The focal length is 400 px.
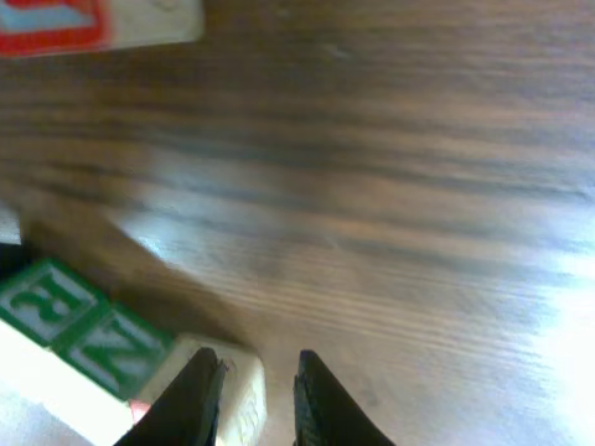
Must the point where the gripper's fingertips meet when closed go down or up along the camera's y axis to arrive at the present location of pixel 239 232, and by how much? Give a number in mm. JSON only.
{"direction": "up", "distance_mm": 32}

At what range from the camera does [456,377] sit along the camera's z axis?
0.11 m

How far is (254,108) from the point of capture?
0.09 metres

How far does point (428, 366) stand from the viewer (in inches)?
4.39

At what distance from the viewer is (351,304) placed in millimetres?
110

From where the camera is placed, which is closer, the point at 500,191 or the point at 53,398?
the point at 500,191

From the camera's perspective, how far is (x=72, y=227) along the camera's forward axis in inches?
5.10

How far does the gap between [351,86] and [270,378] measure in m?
0.09

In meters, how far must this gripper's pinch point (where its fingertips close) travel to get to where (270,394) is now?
0.05

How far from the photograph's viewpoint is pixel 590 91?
7.6cm

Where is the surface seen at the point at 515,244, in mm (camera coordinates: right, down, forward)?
(46, 5, 91)

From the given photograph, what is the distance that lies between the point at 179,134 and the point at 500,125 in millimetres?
73

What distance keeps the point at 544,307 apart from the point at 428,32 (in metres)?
0.07

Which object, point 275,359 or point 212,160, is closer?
point 212,160

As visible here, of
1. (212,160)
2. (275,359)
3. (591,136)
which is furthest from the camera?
(275,359)

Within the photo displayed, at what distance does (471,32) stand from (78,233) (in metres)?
0.12

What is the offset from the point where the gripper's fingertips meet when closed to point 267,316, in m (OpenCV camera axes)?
(0.001, -0.006, 0.027)

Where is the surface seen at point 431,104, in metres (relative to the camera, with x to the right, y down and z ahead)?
(0.027, -0.024, 0.084)

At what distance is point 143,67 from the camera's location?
97 millimetres

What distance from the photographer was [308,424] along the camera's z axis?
0.07 meters

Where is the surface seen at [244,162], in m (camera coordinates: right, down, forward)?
(-0.014, -0.015, 0.101)

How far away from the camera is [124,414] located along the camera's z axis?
0.374 feet

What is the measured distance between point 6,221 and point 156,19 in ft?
0.37

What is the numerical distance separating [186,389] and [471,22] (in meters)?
0.08

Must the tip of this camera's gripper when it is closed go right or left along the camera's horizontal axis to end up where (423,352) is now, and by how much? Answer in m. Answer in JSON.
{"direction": "right", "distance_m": 0.043}

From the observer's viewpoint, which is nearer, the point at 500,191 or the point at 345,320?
the point at 500,191

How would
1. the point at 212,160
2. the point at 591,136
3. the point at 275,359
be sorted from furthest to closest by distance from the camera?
1. the point at 275,359
2. the point at 212,160
3. the point at 591,136
